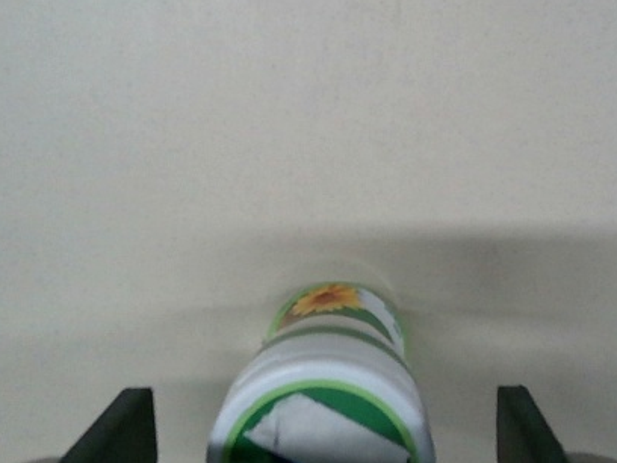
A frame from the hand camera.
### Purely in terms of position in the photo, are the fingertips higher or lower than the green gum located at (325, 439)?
Higher.

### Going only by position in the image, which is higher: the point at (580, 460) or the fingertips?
The fingertips.

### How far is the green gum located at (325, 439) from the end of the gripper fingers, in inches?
0.8 inches.

